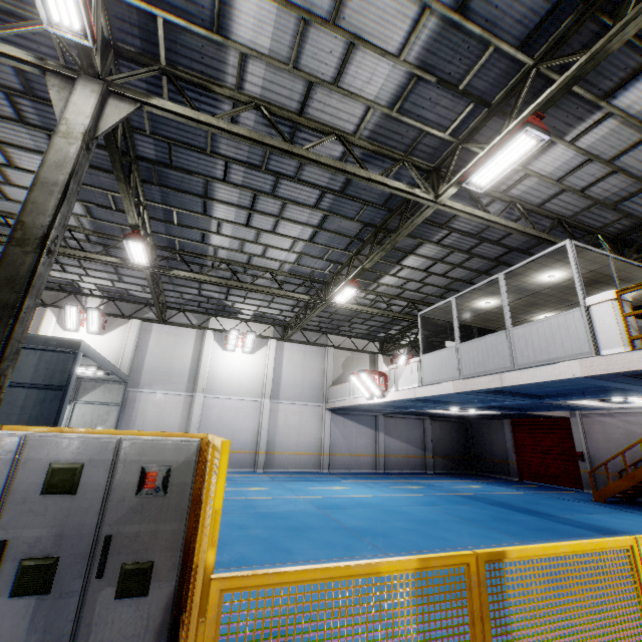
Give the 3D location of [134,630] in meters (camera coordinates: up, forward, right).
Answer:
(-2.51, 2.60, -1.51)

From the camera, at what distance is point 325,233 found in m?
11.7

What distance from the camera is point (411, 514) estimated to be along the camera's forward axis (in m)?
10.3

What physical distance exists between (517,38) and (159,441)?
27.8ft

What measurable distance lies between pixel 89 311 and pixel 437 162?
18100mm

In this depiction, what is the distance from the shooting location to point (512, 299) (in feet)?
37.5

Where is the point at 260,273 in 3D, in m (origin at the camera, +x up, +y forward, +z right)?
(2.22, 14.94, -2.82)

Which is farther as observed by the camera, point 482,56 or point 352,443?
point 352,443

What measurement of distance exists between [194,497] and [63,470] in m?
1.40

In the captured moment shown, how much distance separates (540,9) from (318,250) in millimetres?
8670

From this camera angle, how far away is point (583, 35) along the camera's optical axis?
18.6 feet

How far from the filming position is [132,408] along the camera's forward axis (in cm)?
1747

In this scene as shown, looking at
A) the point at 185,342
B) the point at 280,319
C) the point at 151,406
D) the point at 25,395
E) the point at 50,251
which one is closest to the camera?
the point at 50,251

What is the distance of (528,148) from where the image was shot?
620 cm

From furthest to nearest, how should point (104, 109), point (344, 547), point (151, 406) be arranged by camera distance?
1. point (151, 406)
2. point (344, 547)
3. point (104, 109)

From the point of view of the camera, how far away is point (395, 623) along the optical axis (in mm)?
4234

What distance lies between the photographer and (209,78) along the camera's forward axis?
669 cm

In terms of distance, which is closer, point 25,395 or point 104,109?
point 104,109

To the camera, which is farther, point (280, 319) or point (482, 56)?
point (280, 319)

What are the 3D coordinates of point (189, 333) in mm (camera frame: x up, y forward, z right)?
(-767, 19641, -8071)

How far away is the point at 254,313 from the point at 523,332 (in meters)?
15.0

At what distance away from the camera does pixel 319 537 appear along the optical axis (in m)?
7.57

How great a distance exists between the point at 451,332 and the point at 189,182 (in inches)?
728
